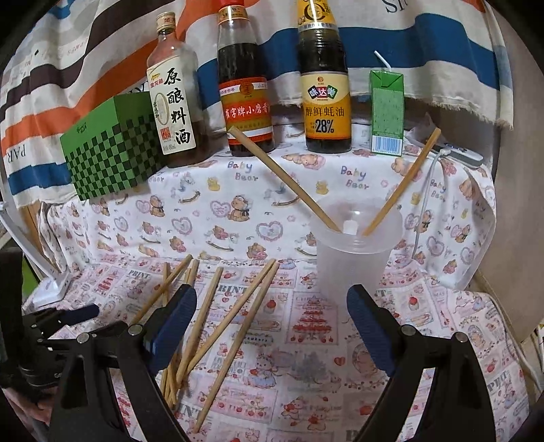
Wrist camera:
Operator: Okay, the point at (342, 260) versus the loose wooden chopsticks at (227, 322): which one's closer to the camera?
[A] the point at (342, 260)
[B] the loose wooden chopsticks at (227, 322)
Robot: [A]
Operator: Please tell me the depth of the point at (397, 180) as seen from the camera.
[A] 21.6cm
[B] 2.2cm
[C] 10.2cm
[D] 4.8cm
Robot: [A]
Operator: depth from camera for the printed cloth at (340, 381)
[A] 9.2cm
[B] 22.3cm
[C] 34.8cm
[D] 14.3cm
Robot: [D]
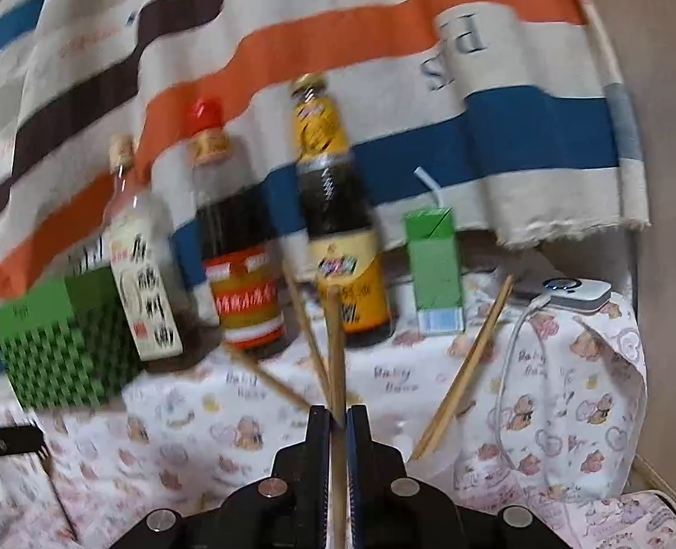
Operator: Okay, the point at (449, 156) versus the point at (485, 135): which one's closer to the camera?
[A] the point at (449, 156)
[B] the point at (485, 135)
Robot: [B]
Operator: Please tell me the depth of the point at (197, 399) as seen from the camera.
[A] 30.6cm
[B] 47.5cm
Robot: [A]
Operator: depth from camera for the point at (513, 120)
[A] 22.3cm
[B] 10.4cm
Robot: [A]
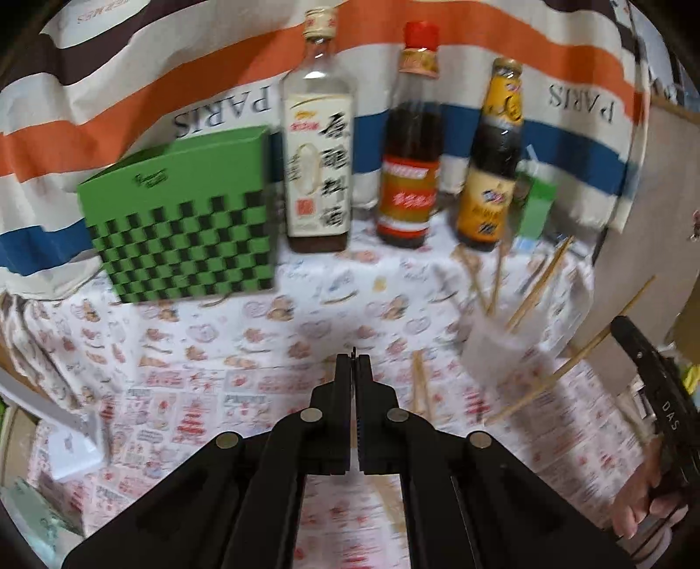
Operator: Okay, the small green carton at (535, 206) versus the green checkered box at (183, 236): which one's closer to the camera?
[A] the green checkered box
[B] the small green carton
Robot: [A]
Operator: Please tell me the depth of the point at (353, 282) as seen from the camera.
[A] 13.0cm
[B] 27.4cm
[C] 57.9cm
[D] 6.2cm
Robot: [B]
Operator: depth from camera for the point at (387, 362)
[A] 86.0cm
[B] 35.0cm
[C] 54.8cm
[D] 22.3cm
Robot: [B]
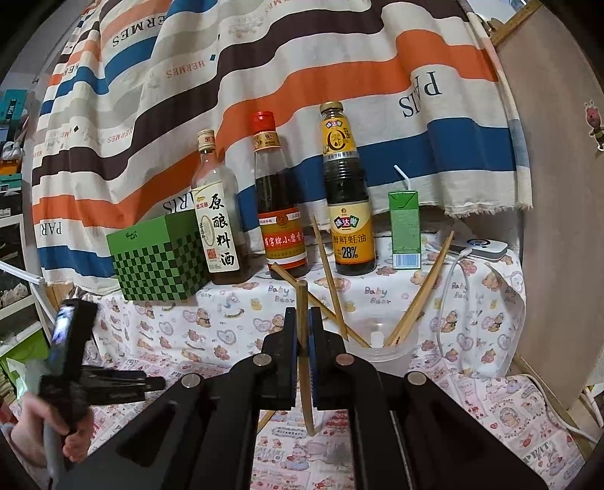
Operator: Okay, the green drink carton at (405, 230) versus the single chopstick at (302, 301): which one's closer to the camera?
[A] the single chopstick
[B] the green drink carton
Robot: [A]
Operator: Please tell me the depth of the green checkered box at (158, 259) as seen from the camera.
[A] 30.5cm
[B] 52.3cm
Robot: [A]
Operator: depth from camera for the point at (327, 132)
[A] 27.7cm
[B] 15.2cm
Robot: [A]
